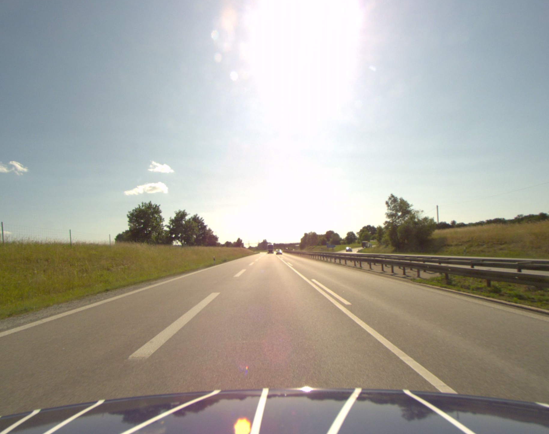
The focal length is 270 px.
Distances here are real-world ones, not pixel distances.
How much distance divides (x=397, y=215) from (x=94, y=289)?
5446 centimetres

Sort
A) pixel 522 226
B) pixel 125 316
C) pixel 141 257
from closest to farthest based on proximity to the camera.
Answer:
pixel 125 316
pixel 141 257
pixel 522 226

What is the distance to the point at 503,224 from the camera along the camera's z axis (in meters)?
42.0

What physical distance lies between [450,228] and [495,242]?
75.0ft

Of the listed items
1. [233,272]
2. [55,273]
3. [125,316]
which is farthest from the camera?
[233,272]

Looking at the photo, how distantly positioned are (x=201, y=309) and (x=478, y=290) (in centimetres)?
866

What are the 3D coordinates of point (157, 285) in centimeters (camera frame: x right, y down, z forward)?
(-606, 351, 1357)

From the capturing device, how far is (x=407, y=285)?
11.2m

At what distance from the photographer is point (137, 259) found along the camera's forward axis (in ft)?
77.6

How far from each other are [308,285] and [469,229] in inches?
1772

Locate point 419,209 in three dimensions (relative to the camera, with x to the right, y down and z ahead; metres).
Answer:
(25.19, -0.98, 49.33)

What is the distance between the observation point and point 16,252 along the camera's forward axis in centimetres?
1391

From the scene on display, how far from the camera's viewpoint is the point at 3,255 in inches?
515

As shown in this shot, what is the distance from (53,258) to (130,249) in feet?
35.0

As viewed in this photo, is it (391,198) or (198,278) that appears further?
(391,198)

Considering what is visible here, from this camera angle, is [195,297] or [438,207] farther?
[438,207]

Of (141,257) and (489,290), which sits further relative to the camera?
(141,257)

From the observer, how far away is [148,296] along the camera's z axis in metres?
9.83

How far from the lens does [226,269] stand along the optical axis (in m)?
22.6

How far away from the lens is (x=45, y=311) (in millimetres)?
7953

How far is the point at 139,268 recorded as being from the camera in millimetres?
21856

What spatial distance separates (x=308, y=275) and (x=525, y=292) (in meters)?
10.3

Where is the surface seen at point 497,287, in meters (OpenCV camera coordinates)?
(7.13, 2.29, 8.81)
